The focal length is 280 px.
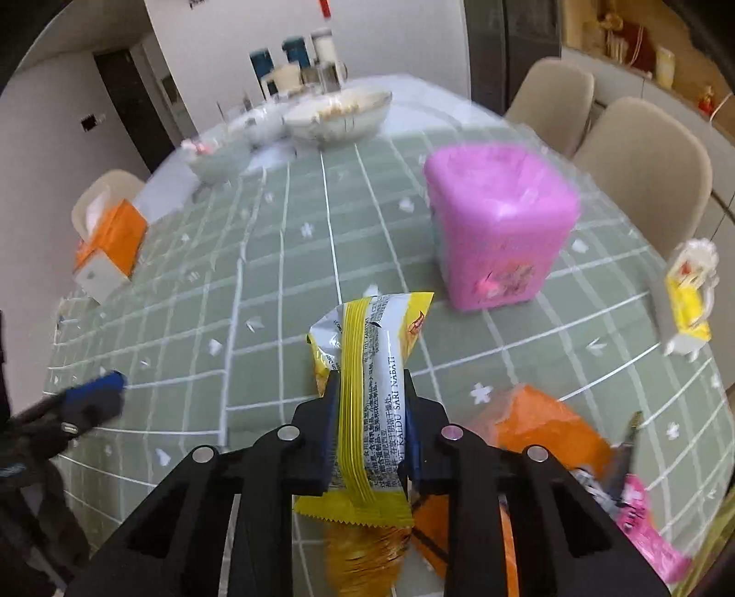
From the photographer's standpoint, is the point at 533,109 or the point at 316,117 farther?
the point at 533,109

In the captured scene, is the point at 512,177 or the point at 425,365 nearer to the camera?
the point at 512,177

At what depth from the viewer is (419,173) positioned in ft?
0.982

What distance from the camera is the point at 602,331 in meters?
0.161

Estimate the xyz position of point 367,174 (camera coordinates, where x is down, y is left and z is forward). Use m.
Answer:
(-0.160, 0.002, 0.314)

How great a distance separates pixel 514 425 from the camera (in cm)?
12.7

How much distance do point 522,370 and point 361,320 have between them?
0.370ft

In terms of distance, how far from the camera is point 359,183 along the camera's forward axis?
0.305 metres

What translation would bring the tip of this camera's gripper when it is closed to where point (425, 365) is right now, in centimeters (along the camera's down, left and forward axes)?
(0.0, -3.5, 4.7)

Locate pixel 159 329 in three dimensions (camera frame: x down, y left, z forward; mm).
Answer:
(22, 216, 234)

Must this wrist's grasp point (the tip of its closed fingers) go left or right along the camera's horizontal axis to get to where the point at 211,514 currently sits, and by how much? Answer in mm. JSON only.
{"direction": "left", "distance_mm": 41}

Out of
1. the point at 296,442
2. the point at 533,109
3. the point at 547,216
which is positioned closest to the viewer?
the point at 296,442

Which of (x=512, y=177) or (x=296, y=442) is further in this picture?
(x=512, y=177)

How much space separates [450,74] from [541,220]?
1.951 metres

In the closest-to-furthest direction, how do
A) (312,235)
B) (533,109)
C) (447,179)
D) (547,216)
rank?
(547,216) < (447,179) < (312,235) < (533,109)

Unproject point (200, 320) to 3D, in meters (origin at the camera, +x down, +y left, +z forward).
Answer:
(0.011, 0.156, 0.230)

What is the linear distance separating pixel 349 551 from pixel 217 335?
0.191 meters

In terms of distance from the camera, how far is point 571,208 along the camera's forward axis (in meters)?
0.111

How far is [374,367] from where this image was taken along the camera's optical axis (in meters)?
0.107

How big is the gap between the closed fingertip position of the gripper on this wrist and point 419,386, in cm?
5.1

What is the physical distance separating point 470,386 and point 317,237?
0.622ft

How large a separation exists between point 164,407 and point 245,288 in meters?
0.131

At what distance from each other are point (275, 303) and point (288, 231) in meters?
0.090

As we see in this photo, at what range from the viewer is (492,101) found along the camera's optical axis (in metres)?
1.235

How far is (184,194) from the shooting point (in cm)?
41.5

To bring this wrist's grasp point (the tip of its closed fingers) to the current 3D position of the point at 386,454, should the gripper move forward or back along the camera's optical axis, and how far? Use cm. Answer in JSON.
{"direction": "back", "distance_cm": 4.4}

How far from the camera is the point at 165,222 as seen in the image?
372 mm
